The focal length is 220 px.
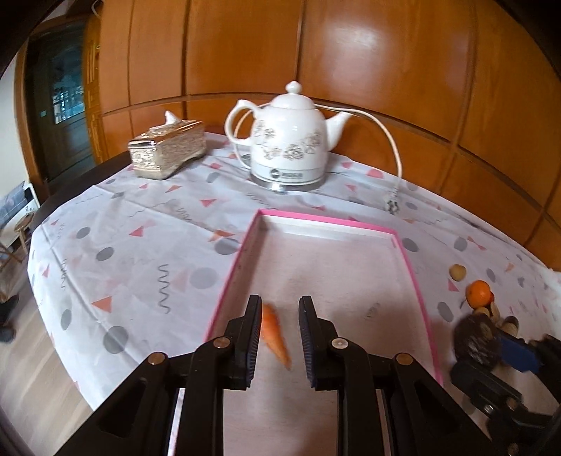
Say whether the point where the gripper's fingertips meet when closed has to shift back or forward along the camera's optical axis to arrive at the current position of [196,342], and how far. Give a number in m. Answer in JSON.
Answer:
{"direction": "forward", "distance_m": 0.036}

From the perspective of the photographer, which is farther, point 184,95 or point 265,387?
point 184,95

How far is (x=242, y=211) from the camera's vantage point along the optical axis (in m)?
0.320

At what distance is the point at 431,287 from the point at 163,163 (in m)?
0.528

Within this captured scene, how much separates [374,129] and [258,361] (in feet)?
1.590

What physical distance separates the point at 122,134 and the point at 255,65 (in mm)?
793

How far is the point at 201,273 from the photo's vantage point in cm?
22.9

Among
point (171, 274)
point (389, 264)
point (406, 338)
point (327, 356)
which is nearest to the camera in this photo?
point (327, 356)

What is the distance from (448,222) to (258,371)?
451mm

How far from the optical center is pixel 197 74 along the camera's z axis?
465mm

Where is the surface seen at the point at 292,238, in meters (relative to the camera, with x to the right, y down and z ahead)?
(0.018, -0.008, 0.276)

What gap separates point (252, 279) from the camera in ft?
0.730

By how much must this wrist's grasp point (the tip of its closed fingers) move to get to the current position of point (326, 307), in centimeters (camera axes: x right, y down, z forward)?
(4.7, 2.7, 7.0)

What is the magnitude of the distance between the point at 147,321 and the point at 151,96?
32.25 inches

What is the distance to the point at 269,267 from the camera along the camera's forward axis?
237mm

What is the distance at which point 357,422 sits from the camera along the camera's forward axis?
41mm

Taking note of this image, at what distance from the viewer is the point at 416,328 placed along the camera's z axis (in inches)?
6.69

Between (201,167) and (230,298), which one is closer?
(230,298)

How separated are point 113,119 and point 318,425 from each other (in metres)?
1.313

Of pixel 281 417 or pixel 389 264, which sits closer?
pixel 281 417

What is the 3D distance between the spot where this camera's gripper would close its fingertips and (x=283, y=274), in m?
0.100

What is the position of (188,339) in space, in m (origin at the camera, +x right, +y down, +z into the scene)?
(-0.081, 0.086, 0.168)

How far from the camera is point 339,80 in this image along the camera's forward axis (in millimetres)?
360

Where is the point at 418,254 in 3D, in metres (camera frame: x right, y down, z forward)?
(0.207, 0.015, 0.270)

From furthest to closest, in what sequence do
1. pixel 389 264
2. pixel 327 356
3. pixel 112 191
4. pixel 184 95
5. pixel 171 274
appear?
pixel 184 95 > pixel 112 191 > pixel 389 264 > pixel 171 274 > pixel 327 356

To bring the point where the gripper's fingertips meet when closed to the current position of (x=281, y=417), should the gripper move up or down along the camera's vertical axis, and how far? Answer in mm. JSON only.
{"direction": "down", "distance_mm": 94}

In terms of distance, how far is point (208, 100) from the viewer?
0.514 m
